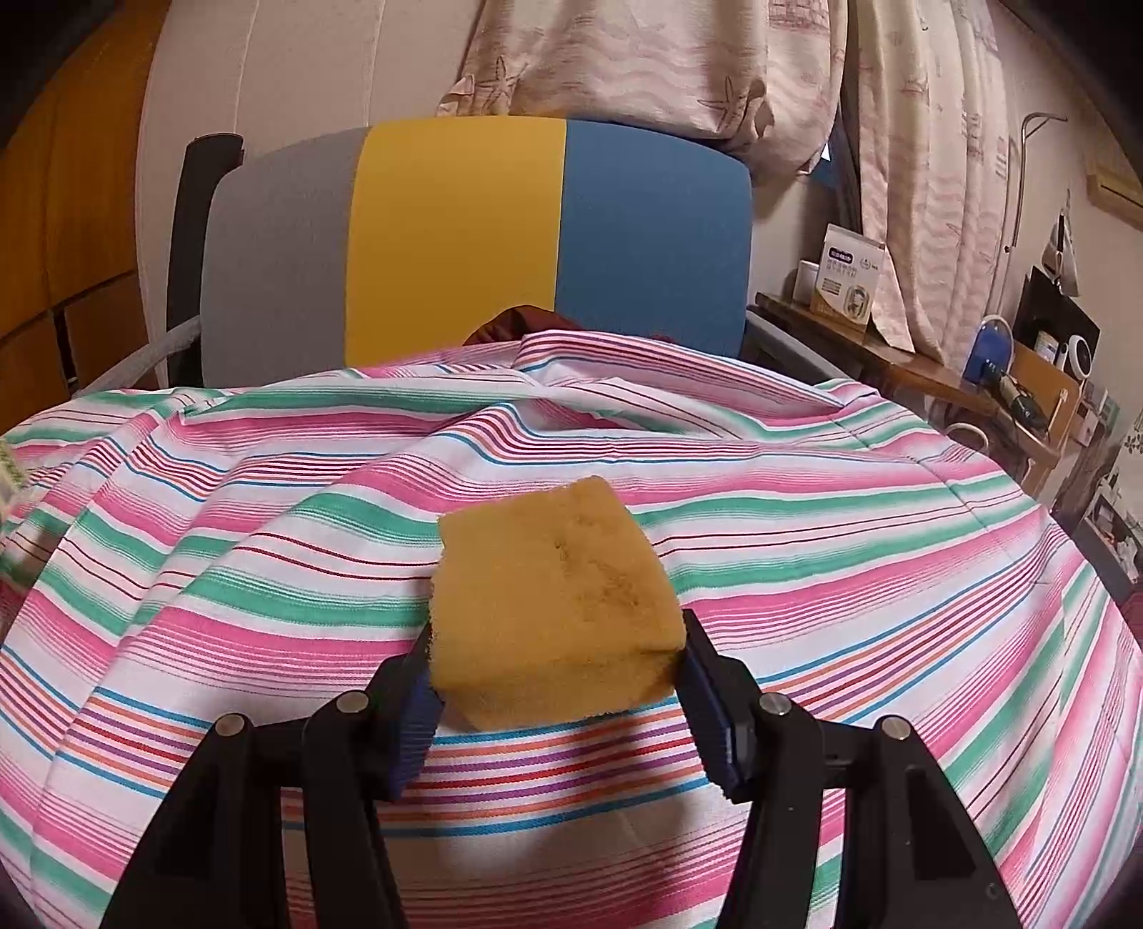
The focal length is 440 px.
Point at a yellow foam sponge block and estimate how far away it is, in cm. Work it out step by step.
Pixel: (557, 601)
Edge pixels: (431, 629), (670, 582)
Size in pixels = sqrt((670 - 431)^2 + (629 - 582)^2) = 244 px
True size ≈ 5.8 cm
Distance from the camera = focal length * true size / size in pixels = 440 * 5.8 / 244 = 10.5 cm
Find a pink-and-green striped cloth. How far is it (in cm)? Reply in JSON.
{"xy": [786, 515], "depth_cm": 22.5}
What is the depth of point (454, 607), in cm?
10.0
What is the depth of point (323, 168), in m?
0.546
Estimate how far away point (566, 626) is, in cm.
9.5
